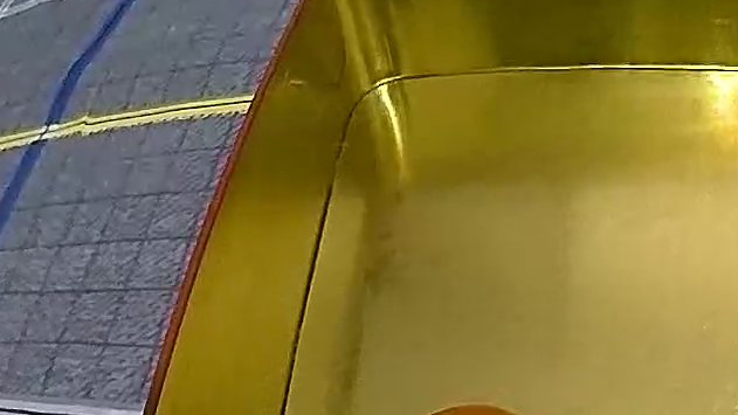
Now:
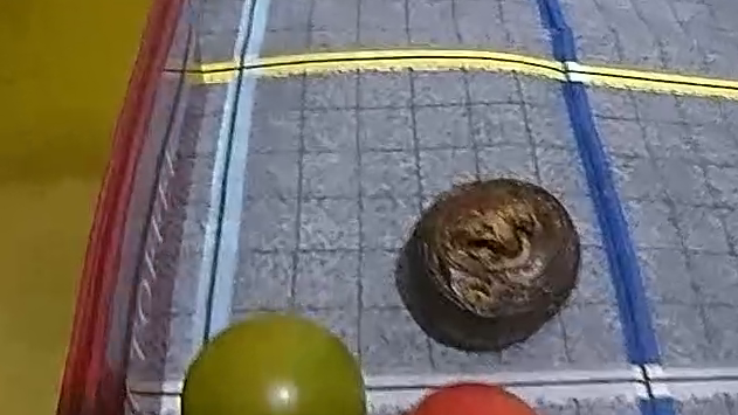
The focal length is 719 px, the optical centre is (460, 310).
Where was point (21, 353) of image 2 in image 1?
out of view
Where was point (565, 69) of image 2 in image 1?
out of view
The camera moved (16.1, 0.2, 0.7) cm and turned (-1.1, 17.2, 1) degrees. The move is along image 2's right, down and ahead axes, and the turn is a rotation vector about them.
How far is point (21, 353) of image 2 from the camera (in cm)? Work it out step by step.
In image 1: out of view, so can't triangulate
Estimated depth ~ 15.2 cm
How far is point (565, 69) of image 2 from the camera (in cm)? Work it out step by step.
In image 1: out of view, so can't triangulate
Estimated depth ~ 22.3 cm
